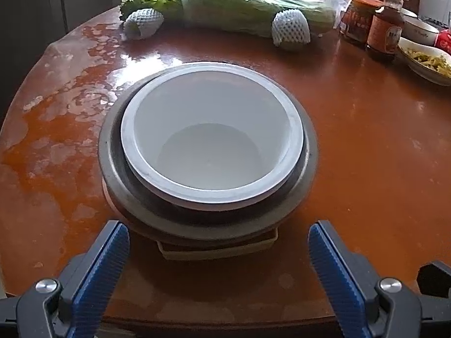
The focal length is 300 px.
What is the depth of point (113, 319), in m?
0.16
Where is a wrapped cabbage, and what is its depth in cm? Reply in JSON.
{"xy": [254, 11], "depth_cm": 47.0}
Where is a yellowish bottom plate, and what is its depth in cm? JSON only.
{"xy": [219, 250], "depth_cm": 17.2}
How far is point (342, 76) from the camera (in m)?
0.42
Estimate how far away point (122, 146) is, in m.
0.17
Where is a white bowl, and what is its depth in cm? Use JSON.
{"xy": [210, 131], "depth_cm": 22.2}
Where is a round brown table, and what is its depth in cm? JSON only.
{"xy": [395, 156], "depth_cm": 29.1}
